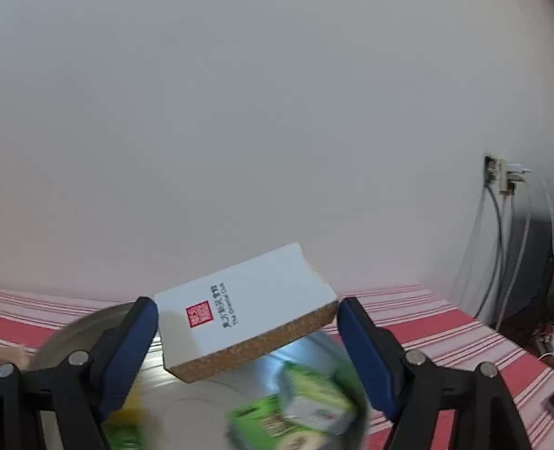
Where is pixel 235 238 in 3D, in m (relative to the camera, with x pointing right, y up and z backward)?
(-0.062, -0.020, -0.426)

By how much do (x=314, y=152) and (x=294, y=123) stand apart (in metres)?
0.054

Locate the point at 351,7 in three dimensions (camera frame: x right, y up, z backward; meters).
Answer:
(0.139, 0.367, -0.370)

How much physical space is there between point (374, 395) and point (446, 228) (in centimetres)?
59.9

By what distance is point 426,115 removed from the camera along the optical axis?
1.540ft

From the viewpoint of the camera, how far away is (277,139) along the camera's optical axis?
406 mm

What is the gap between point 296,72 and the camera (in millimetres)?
385

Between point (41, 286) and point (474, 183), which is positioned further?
point (474, 183)

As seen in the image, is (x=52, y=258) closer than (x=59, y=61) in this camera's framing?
No

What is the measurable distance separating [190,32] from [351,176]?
336 millimetres

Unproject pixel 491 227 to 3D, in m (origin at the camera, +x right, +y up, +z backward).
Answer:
(0.595, -0.008, -0.624)

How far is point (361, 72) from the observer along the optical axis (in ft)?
1.350

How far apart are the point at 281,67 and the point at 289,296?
373 millimetres

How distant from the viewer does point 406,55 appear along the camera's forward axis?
423 millimetres

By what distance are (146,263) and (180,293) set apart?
32.3 cm

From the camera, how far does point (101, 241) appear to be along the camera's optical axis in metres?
0.373

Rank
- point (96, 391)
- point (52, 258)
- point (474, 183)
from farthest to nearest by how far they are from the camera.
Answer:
point (474, 183) > point (52, 258) > point (96, 391)

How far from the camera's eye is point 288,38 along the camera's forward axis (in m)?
0.366

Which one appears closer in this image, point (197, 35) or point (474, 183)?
point (197, 35)

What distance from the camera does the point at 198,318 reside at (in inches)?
4.26

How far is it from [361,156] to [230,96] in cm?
22.9

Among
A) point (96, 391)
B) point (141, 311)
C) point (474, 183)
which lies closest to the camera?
point (96, 391)

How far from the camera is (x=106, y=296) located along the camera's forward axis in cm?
39.6
